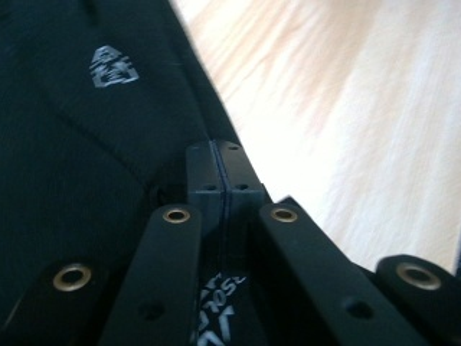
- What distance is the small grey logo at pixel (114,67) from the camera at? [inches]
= 4.3
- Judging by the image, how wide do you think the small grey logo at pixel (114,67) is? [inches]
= 0.6
